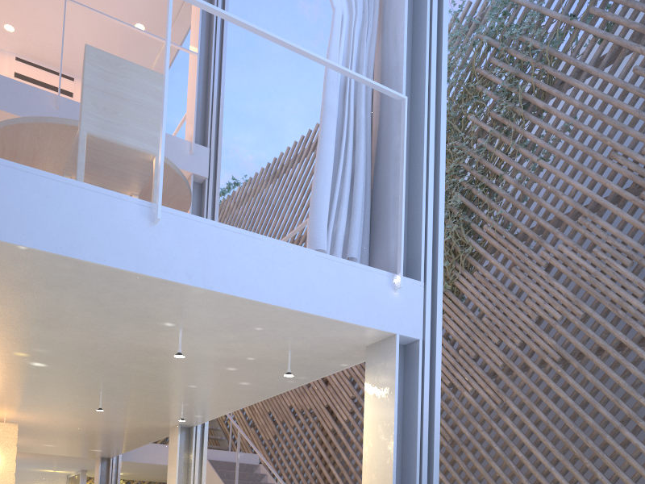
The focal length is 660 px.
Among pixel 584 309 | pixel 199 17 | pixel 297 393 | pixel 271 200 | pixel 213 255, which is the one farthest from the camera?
pixel 271 200

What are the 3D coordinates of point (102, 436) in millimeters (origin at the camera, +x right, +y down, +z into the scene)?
(-1298, 1089, 3804)

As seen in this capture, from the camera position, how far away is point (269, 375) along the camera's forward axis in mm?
2299

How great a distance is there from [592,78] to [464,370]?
64.8 inches

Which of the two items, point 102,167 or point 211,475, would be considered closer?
point 102,167

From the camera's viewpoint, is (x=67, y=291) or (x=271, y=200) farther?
(x=271, y=200)

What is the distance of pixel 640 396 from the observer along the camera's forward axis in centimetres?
303

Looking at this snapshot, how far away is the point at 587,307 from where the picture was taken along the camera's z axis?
3439 millimetres

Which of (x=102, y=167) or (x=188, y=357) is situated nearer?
(x=102, y=167)

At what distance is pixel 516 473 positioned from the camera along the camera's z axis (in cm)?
341

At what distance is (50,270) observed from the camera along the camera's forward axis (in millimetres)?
1526

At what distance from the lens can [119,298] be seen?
166 centimetres

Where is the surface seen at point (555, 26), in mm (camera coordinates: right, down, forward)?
(1317, -1133, 4358)

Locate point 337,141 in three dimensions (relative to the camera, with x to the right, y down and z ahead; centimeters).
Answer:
(4, -27, 213)

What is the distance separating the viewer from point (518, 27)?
4.41 metres

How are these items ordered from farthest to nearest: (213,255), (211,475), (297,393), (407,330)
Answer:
1. (297,393)
2. (211,475)
3. (407,330)
4. (213,255)

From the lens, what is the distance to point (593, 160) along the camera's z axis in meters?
3.81

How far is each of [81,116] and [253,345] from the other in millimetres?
696

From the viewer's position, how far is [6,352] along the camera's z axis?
2.15 metres

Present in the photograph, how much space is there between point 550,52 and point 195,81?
195 cm

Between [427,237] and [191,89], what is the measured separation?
8.14ft

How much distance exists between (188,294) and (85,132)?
44cm

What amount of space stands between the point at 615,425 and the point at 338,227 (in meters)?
1.95
